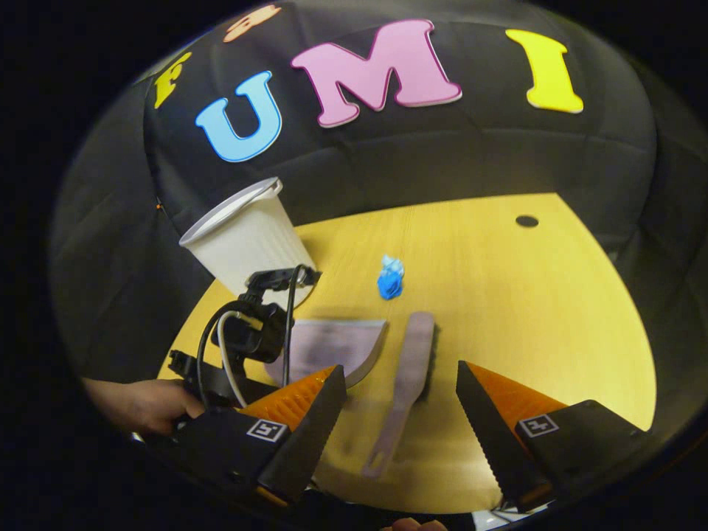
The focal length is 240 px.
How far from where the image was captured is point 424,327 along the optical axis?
0.911 ft

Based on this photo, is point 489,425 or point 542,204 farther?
point 542,204

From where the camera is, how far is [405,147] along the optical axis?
48.4 cm

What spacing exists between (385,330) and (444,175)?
43.7 cm

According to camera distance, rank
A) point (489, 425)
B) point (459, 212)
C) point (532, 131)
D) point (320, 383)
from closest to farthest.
point (489, 425), point (320, 383), point (532, 131), point (459, 212)

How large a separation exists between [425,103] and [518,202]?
0.374m

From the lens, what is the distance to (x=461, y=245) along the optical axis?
449 mm

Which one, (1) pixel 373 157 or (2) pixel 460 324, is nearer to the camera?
(2) pixel 460 324

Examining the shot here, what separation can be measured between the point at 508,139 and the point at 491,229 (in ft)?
0.838

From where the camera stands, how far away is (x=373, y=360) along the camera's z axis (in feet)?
1.036

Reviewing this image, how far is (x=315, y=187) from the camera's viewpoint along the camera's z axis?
2.132 feet

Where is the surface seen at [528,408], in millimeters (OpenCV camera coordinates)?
(74, 74, 65)

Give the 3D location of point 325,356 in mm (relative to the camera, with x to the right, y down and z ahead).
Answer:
(-46, 152, 326)

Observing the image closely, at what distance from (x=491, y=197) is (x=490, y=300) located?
1.204 ft

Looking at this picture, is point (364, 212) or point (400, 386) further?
point (364, 212)

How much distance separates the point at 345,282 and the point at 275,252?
0.158 meters

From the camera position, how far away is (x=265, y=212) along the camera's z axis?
1.233 ft

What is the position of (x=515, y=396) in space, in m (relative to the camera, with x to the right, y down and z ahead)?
(0.076, 0.074, 0.078)

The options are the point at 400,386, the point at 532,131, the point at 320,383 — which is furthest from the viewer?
the point at 532,131

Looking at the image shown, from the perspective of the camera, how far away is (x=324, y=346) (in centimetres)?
34.2

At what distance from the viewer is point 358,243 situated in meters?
0.583

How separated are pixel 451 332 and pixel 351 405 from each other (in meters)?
0.188

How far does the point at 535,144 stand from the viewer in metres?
0.357
